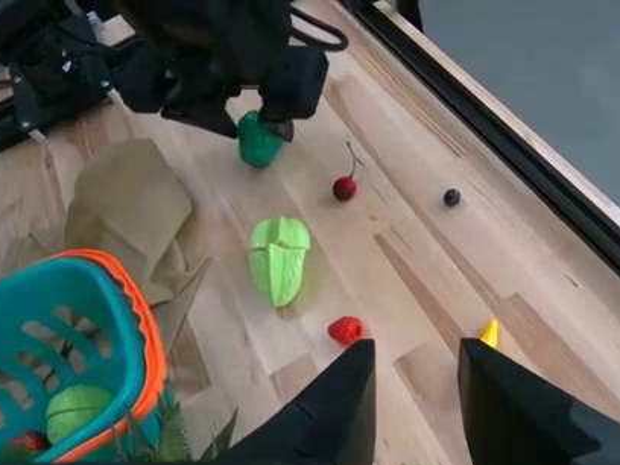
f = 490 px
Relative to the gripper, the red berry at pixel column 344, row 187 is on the left.
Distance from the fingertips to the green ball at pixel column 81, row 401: 35.7 centimetres.
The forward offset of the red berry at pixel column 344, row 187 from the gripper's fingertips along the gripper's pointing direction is 36.4 centimetres.
